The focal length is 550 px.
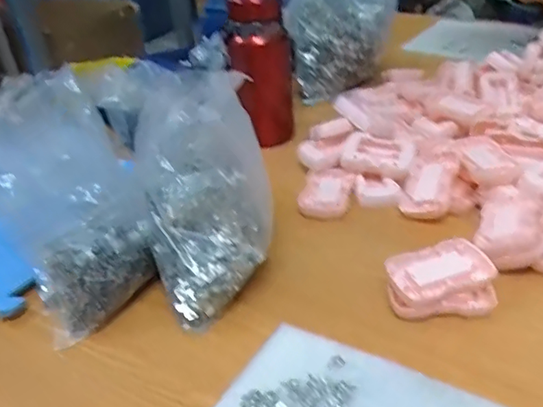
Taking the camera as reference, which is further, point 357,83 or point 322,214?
point 357,83

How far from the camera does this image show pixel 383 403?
1.330 ft

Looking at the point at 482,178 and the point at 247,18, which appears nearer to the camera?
the point at 482,178

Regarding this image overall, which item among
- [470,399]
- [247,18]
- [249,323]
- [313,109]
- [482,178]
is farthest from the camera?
[313,109]

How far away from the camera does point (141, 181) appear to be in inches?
20.63

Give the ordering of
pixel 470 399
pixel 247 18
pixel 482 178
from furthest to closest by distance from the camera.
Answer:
pixel 247 18, pixel 482 178, pixel 470 399

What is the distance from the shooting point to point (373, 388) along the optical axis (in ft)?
1.37

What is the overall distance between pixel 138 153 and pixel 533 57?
657 millimetres

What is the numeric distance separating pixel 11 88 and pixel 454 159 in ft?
1.52

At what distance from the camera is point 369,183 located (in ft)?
2.19

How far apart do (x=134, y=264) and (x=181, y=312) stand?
70 millimetres

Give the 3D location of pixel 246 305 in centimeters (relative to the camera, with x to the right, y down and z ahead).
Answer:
(-2.5, 10.1, 54.6)

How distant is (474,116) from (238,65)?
328mm

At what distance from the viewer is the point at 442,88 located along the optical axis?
0.80 metres

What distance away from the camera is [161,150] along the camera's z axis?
466 millimetres

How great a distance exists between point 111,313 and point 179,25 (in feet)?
2.66

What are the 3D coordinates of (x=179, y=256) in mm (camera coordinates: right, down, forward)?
(-83, 48, 499)

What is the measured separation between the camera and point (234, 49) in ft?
2.49

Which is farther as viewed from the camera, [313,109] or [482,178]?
[313,109]

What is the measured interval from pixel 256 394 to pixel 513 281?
0.26m

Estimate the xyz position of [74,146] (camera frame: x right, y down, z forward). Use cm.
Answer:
(-21.3, -6.1, 59.5)

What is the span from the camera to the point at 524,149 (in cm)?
64.8

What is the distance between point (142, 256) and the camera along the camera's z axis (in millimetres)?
525
